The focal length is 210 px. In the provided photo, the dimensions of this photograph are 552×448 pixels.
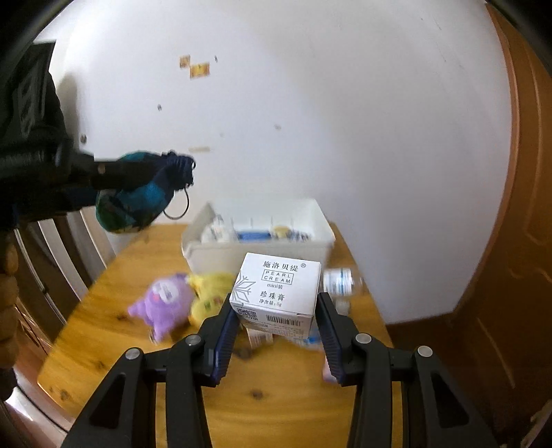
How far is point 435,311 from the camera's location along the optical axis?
3.228ft

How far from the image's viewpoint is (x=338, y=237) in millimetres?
584

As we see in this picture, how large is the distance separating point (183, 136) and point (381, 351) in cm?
67.9

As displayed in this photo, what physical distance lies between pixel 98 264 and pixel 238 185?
498 mm

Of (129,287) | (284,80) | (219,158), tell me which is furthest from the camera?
(219,158)

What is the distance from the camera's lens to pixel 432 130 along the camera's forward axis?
517mm

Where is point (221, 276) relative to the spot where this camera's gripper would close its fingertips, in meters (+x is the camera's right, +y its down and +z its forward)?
(-0.099, 0.024, 0.213)

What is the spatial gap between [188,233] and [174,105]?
0.413 m

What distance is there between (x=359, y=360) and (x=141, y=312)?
35.2cm

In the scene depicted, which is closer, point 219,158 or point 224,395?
point 224,395

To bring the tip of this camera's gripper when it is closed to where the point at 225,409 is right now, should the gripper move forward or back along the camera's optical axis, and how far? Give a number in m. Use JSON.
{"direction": "forward", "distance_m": 0.066}

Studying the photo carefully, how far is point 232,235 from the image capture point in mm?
493

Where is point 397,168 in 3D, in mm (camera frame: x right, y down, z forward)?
(390, -237, 595)

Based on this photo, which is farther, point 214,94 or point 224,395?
point 214,94

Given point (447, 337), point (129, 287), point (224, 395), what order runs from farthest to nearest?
point (447, 337) > point (129, 287) > point (224, 395)

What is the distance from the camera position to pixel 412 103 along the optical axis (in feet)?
1.573

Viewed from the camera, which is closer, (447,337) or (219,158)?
(219,158)

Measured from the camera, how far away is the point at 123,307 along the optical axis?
0.324 meters

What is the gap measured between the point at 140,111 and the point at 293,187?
57.8 cm

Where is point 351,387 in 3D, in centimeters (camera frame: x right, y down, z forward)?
(9.5, 19.7, 22.0)

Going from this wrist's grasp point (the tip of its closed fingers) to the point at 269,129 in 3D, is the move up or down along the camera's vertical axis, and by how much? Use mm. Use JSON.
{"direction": "up", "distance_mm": 351}

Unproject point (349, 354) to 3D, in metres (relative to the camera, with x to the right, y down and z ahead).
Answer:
(0.025, 0.042, 0.067)

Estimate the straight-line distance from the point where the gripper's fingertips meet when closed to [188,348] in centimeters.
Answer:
7.2

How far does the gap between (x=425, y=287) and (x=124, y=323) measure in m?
1.181

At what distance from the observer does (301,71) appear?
1.493ft

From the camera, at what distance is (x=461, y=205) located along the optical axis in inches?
25.73

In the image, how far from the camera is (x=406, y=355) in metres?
0.064
